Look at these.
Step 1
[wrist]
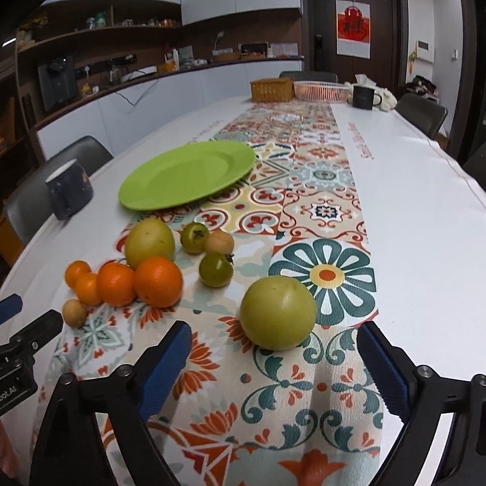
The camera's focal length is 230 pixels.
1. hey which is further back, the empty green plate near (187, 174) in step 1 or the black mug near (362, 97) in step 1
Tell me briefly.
Farther: the black mug
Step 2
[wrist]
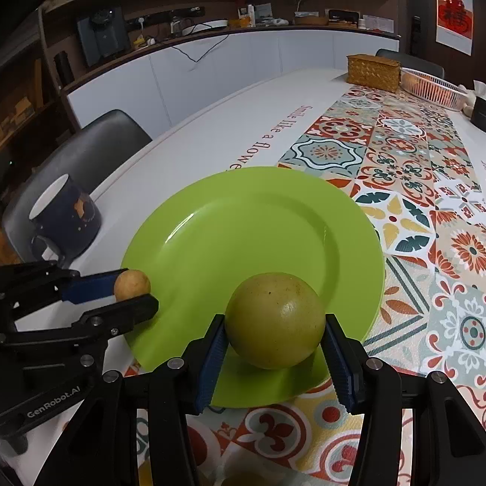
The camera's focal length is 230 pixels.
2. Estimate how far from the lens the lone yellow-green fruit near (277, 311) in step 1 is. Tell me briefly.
Approximately 13 cm.
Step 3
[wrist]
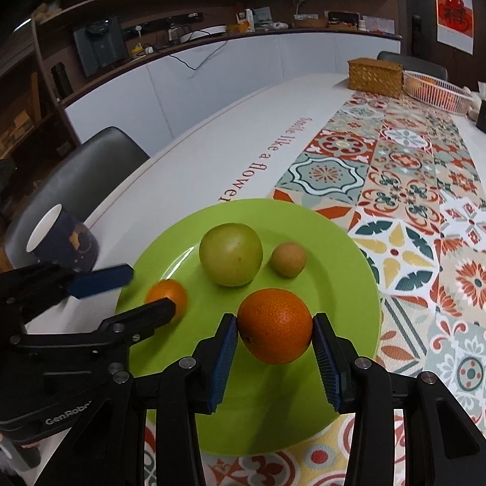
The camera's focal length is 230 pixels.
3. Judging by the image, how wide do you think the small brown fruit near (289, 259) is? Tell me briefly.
About 3 cm.
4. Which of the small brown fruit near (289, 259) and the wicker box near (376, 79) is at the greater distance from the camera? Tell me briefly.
The more distant is the wicker box.
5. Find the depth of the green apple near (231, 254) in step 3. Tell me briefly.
The depth is 16 cm.
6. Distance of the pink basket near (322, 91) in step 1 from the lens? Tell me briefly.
Close to 74 cm.
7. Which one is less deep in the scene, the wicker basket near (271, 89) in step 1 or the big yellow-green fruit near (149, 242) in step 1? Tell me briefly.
The big yellow-green fruit.
